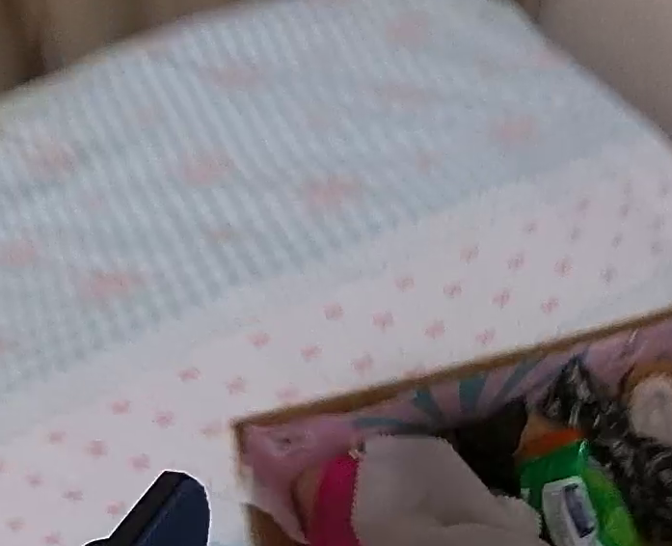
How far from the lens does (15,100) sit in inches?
22.90

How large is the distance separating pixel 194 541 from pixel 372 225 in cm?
40.2

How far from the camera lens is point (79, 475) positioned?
39.5cm

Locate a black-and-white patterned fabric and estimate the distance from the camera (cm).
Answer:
[638, 464], 30.4 cm

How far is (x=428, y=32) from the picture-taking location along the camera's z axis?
608 mm

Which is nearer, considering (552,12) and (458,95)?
(458,95)

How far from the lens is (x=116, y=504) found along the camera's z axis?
383 mm

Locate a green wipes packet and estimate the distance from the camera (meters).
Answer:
(590,522), 0.272 meters

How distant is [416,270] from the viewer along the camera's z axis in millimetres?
469

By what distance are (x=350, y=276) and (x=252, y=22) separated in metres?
0.31

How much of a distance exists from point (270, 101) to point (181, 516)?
0.50 metres

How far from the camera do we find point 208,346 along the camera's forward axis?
44.3 centimetres

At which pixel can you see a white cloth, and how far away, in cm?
(450,541), 27.9 cm

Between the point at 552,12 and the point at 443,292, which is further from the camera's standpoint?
the point at 552,12

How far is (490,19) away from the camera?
0.63 meters

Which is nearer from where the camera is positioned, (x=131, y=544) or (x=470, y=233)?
(x=131, y=544)

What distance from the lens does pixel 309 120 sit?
0.55m

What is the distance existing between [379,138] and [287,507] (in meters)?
0.34

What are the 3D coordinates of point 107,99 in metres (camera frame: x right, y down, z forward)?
(-0.231, -0.170, 0.544)

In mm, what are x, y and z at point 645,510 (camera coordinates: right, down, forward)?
(179, 141, 298)

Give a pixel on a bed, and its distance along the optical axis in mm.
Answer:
(94, 261), 494 mm
